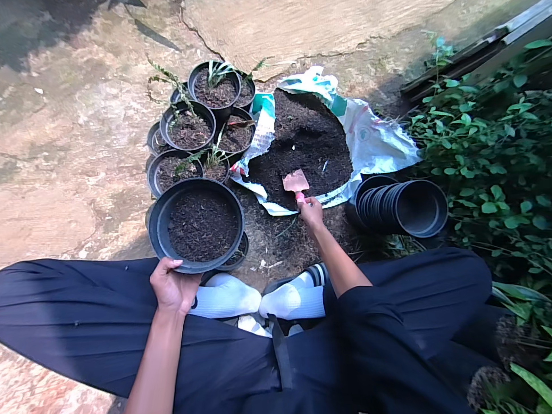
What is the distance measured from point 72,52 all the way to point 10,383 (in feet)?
3.190

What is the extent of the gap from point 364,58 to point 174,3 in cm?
71.7

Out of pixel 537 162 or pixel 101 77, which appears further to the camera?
pixel 101 77

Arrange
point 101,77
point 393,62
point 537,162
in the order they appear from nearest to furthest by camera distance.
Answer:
point 537,162, point 101,77, point 393,62

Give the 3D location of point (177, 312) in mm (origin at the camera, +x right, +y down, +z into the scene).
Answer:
(-178, 190, 423)

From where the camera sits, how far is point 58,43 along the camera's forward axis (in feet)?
2.469

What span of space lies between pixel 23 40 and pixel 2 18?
3.26 inches

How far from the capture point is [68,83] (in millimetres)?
743

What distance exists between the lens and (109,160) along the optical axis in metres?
0.743

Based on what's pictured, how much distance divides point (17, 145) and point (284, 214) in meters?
0.836

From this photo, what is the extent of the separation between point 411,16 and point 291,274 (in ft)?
3.649

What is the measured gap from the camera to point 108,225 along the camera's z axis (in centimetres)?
71.8

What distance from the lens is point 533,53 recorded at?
20.34 inches

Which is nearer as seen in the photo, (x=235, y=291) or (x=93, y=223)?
(x=235, y=291)

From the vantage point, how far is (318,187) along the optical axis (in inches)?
31.33

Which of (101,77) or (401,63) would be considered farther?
(401,63)

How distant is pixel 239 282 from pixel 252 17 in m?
0.918

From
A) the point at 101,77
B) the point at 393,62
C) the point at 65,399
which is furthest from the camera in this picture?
the point at 393,62

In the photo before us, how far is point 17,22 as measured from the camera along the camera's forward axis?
72.7 cm

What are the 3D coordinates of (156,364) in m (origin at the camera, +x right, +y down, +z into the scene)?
(-0.193, 0.255, 0.378)

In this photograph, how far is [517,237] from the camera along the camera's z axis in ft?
1.915

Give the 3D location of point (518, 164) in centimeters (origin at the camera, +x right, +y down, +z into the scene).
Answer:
(60.7, -10.7, 58.6)

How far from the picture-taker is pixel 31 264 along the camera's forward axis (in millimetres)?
408
